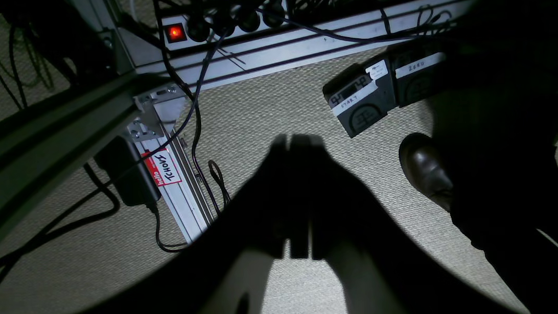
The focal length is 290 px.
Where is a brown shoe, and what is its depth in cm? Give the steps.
Position in the image: (421, 162)
Opposite edges: (408, 136), (444, 208)
Size in pixels = √((444 - 408)² + (208 - 136)²) = 80 px
Physical size ≈ 19.7 cm
Distance = focal length × physical size / size in pixels = 290 × 19.7 / 80 = 71.4 cm
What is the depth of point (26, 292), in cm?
85.5
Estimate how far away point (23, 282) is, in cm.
83.7
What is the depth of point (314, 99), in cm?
62.8
